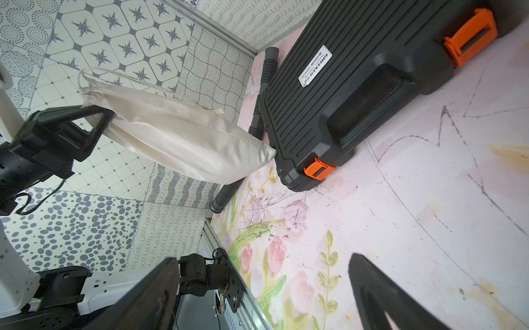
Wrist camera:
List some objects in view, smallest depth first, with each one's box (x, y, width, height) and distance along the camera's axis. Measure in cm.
- black plastic tool case: [260, 0, 234, 191]; 23.8 cm
- black corrugated hose: [209, 47, 70, 166]; 57.0 cm

